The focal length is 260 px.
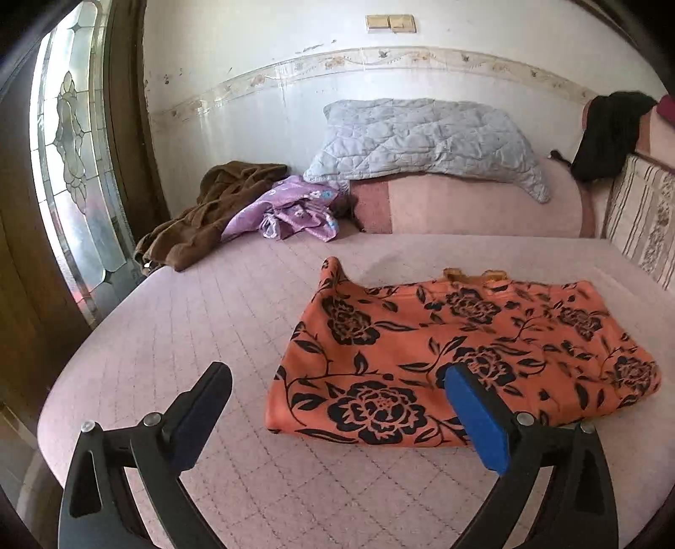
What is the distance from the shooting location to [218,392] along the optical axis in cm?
9.3

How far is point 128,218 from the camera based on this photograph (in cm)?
74.9

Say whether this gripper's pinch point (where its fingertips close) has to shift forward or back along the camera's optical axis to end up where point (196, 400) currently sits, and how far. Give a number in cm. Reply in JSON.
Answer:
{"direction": "back", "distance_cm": 5.4}

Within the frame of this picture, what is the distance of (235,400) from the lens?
0.788 ft

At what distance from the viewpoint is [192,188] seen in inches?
38.69

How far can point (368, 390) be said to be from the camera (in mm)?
202

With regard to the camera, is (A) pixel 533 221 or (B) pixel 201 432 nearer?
(B) pixel 201 432

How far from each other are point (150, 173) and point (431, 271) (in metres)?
1.14

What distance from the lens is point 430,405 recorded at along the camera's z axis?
0.18 meters

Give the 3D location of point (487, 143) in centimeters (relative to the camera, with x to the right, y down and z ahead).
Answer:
(35.6, -34.5, 46.6)

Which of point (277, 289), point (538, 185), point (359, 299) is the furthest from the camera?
point (538, 185)

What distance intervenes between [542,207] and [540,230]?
0.218 feet

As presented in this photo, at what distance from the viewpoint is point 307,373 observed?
0.728 feet

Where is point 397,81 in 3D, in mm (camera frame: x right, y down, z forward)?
(205, -710, 653)

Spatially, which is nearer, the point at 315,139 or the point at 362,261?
the point at 362,261

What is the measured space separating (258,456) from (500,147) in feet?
2.38

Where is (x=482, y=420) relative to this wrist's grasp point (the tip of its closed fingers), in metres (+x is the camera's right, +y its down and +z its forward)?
(0.051, 0.011, -0.059)

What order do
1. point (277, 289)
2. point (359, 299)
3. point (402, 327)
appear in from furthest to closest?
point (277, 289), point (359, 299), point (402, 327)

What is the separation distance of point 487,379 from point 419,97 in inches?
35.13

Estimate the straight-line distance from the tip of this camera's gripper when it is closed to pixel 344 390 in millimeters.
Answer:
96

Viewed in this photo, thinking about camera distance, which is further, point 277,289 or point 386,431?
point 277,289

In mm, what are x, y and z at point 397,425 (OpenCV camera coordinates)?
(46, 103, 172)

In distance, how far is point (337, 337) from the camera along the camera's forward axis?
0.876ft

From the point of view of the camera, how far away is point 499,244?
50.5 centimetres

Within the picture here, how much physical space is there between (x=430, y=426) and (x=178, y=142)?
1288mm

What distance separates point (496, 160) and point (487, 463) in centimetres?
64.0

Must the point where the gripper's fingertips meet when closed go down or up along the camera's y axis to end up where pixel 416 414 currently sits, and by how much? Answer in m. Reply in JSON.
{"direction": "down", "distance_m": 0.060}
